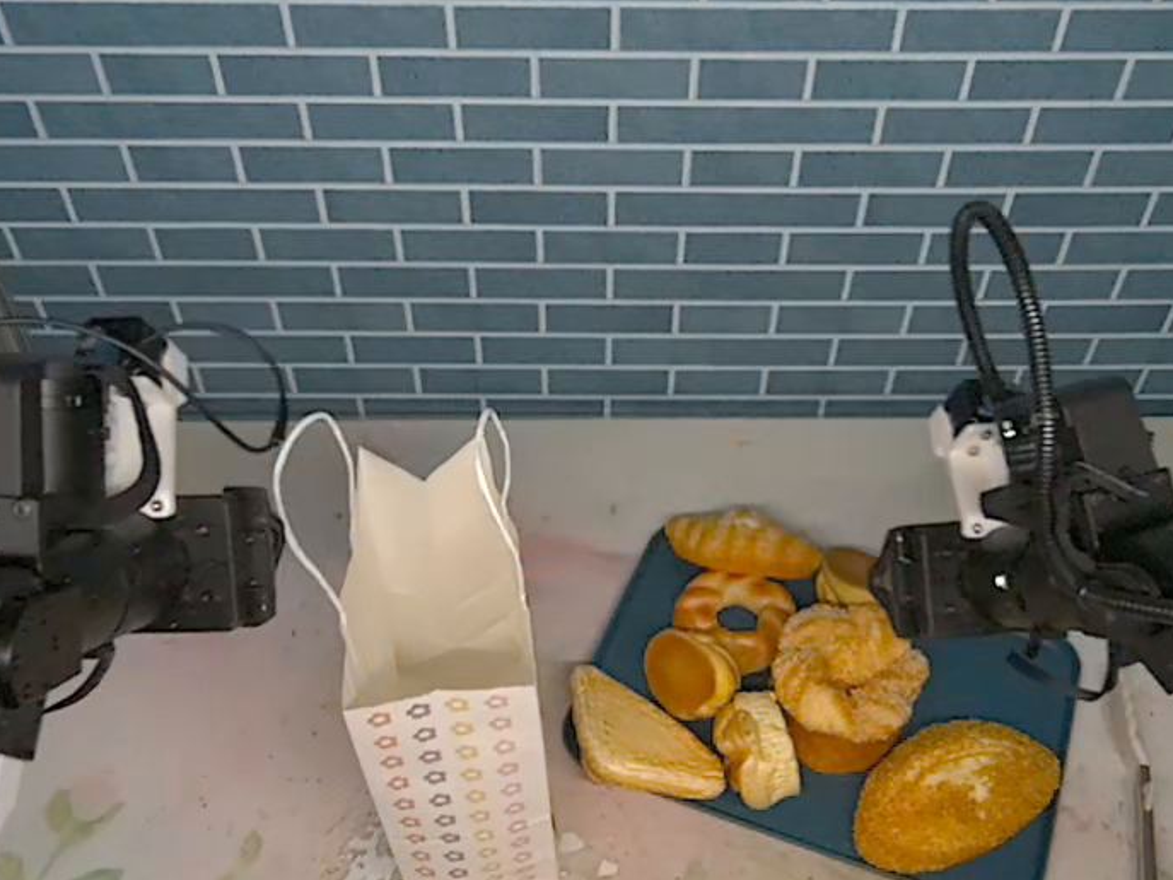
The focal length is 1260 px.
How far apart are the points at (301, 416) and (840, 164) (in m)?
0.562
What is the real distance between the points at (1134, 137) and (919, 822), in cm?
59.3
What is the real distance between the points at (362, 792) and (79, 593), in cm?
33.6
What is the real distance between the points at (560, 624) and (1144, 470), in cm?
57.3
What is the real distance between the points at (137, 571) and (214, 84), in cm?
60.6
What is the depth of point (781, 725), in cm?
93.9
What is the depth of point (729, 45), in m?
0.981
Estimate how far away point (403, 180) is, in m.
1.079
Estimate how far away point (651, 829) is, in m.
0.968
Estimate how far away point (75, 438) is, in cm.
49.6
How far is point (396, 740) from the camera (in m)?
0.749
